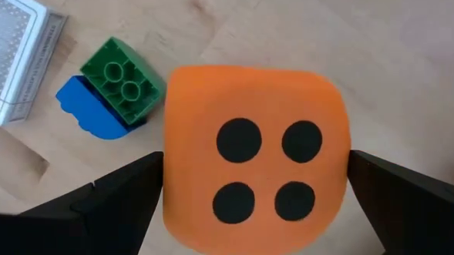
### If the card @ (10,55) were pushed straight away from the orange die @ (254,166), which way would it move from the camera's view, right or left?
Left.

### Considering only the orange die @ (254,166) and the card @ (10,55), is the card @ (10,55) in the background or the foreground?
The background.

### Would the orange die @ (254,166) need a longer hook than the card @ (10,55) to pull it in to the camera?
No.

### If the gripper moves right in the camera's view, relative to the card @ (10,55) is it heading toward it or away from it?
Away from it.

